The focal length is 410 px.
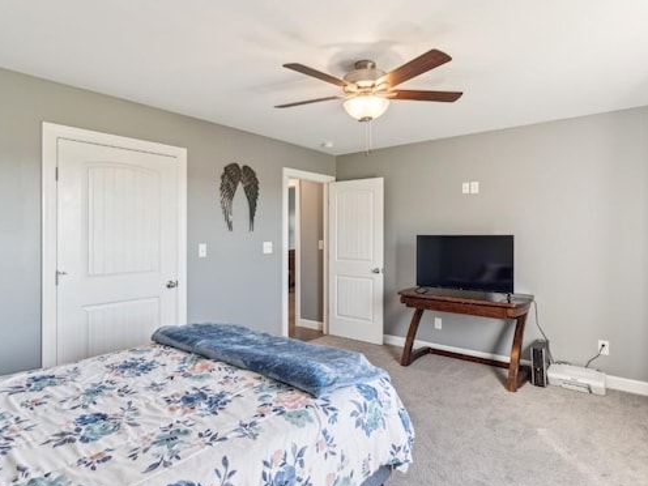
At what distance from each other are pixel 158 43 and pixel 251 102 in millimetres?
1015

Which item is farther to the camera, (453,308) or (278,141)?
(278,141)

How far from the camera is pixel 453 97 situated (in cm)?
243

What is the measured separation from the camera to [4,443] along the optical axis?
129 centimetres

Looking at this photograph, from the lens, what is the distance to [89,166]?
3.00 m

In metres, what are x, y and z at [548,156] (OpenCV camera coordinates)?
(2.05, -0.80, 3.77)

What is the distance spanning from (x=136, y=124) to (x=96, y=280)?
1254mm

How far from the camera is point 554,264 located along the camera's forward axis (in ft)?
12.3

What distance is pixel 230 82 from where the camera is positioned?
284 cm

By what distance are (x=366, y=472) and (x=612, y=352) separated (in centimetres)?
295

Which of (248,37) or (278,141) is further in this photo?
(278,141)

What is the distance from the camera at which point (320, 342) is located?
4812 mm

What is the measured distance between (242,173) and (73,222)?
1.60 meters

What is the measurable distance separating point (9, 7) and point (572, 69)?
123 inches

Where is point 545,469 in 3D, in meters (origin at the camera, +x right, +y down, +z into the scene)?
(1.24, 1.27, 2.28)

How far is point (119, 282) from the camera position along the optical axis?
319cm

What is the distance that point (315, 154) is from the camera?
197 inches

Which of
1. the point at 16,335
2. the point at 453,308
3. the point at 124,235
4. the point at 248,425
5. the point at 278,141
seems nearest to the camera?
the point at 248,425

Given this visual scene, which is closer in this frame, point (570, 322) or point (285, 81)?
point (285, 81)

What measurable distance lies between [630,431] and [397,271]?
8.42 feet

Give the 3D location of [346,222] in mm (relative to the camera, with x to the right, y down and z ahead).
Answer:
(278, -245, 4990)

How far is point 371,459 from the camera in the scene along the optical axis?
1649 millimetres

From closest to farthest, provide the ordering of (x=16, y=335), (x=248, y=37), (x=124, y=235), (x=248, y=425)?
(x=248, y=425) < (x=248, y=37) < (x=16, y=335) < (x=124, y=235)
